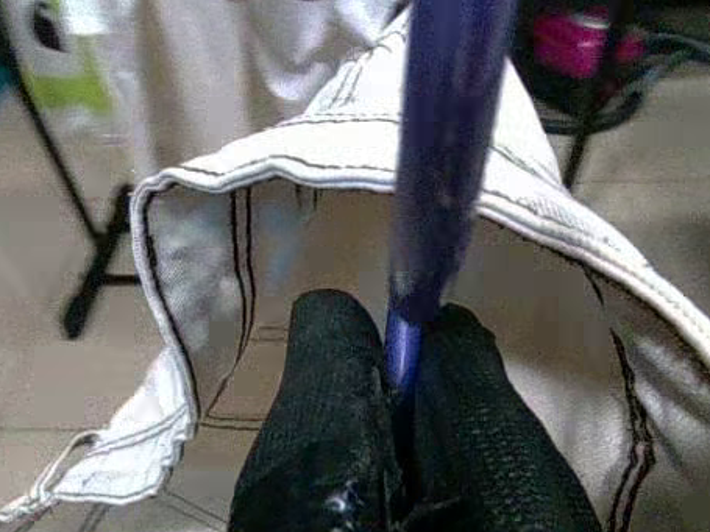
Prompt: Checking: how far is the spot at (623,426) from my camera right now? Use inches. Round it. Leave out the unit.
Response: 4

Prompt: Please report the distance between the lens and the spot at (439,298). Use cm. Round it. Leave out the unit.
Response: 8

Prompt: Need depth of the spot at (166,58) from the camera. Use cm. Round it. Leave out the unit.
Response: 80

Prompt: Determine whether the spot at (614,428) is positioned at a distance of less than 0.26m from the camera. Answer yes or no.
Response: yes

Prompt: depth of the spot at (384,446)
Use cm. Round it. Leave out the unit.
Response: 6

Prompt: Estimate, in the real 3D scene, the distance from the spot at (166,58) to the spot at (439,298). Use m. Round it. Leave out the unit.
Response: 0.81

